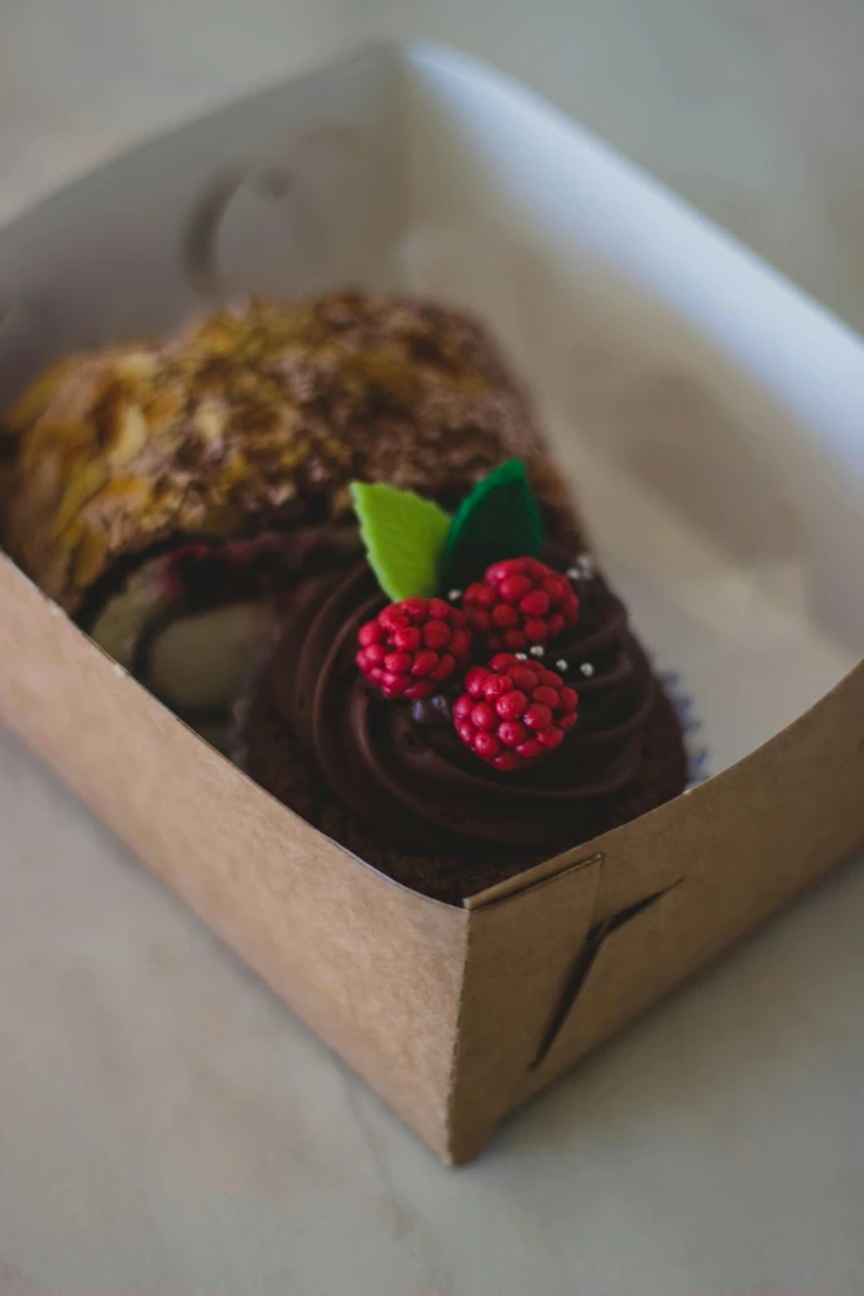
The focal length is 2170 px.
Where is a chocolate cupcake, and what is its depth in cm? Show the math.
Position in the image: (462, 699)
Endpoints: (254, 686), (674, 712)
Span in pixels = sqrt((674 - 254)**2 + (712 - 686)**2) = 421 px
Physical span ~ 6.8 cm
Depth = focal length * physical span / span in pixels = 2170 * 6.8 / 421 = 35.0 cm
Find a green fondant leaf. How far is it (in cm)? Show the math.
Position in the image: (492, 525)
Endpoints: (447, 588), (523, 465)
Span in pixels = sqrt((523 - 447)**2 + (588 - 465)**2) = 145 px
Physical span ~ 2.4 cm
Depth = focal length * physical span / span in pixels = 2170 * 2.4 / 145 = 35.9 cm
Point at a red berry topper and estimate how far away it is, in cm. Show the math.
Position in the image: (513, 712)
Endpoints: (454, 719), (576, 704)
Span in pixels = sqrt((576 - 454)**2 + (719 - 704)**2) = 123 px
Physical span ~ 1.9 cm
Depth = focal length * physical span / span in pixels = 2170 * 1.9 / 123 = 33.5 cm
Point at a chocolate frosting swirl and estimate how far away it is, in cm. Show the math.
Position in the image: (427, 747)
Endpoints: (272, 704), (643, 753)
Span in pixels = sqrt((643 - 272)**2 + (753 - 704)**2) = 374 px
Physical span ~ 6.0 cm
Depth = focal length * physical span / span in pixels = 2170 * 6.0 / 374 = 34.8 cm
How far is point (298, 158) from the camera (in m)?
0.453
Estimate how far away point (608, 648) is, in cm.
36.0
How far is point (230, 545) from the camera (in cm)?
37.5
